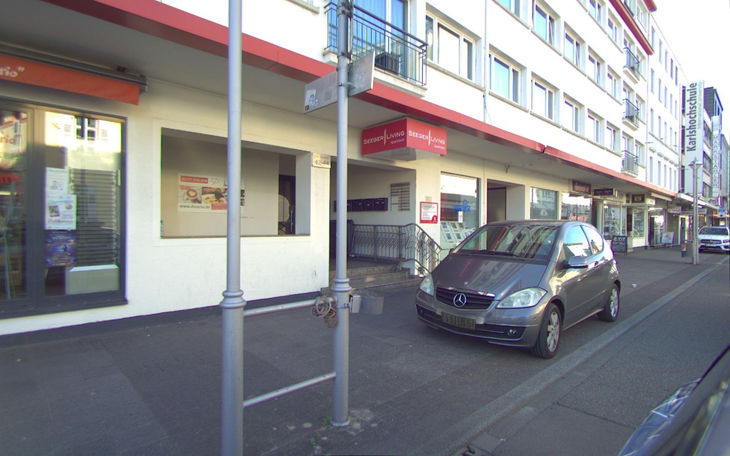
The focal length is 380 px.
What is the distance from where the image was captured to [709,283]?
10.1 meters

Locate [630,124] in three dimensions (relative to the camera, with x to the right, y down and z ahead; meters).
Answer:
(15.72, -5.54, 21.95)

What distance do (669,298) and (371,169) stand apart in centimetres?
719

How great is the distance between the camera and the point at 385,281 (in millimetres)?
8362

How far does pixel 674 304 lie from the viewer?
740cm

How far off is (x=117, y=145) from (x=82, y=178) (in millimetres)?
594

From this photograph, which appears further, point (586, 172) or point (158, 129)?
point (586, 172)

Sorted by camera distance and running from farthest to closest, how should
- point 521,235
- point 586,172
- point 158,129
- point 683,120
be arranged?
point 683,120 > point 586,172 > point 521,235 > point 158,129

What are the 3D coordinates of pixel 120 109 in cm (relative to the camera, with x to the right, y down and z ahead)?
(-314, -144, 495)

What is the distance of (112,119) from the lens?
16.3 feet

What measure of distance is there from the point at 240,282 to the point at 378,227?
4672mm

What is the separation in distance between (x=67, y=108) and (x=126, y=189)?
1.10m

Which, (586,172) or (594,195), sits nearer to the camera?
(586,172)

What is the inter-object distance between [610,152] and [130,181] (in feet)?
71.4

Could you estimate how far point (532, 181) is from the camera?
13.2 metres

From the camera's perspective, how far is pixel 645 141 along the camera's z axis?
25.0 metres

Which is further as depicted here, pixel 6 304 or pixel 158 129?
pixel 158 129

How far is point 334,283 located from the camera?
24.9 feet

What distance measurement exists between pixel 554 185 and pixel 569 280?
11.2 metres

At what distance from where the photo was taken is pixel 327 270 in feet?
25.6

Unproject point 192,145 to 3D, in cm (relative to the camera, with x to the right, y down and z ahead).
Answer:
(-334, -149, 750)

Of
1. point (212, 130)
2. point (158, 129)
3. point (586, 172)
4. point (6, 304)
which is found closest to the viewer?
point (6, 304)

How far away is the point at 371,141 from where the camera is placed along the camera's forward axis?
24.5 ft
